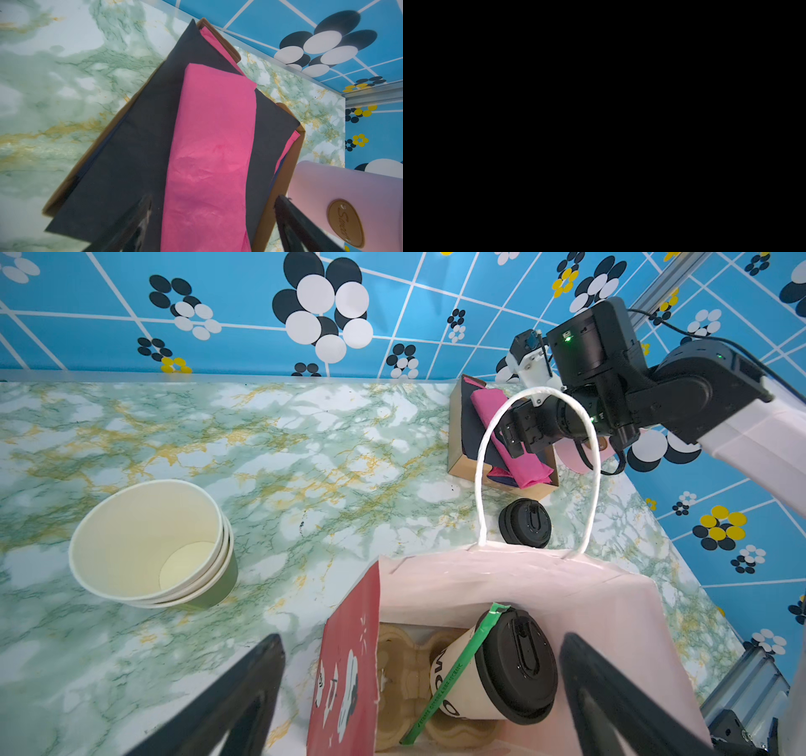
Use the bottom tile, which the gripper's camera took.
Horizontal and vertical move so the jaws point at the cardboard cup carrier seen at (405, 688)? Report lengths in meters. -> Left: 0.014 metres, down: 0.238 metres
How much must you move, and which ways, to put your fingers on the takeout coffee seen at (492, 671)? Report lengths in meters. -> Right: 0.062 metres, down: 0.149 metres, forward: 0.084 metres
Horizontal and vertical move so the jaws point at the green wrapped straw seen at (454, 671)? Report lengths in meters. -> Right: 0.032 metres, down: 0.162 metres
What forward advance puts the fingertips level with the cardboard cup carrier seen at (405, 688)? Report lengths in meters. -> 0.123 metres
From the tips of the fingers, how far forward along the approach axis is the green wrapped straw seen at (454, 671)? Report lengths in meters. -> 0.093 metres
